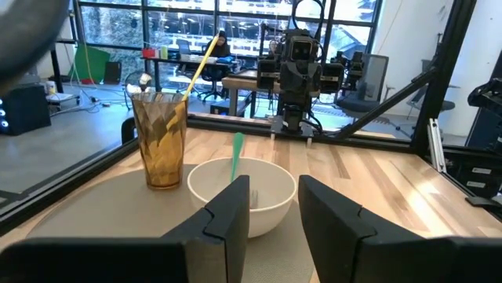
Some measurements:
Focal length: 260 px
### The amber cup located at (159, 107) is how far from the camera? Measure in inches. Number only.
15.3

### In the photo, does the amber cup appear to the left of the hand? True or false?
true

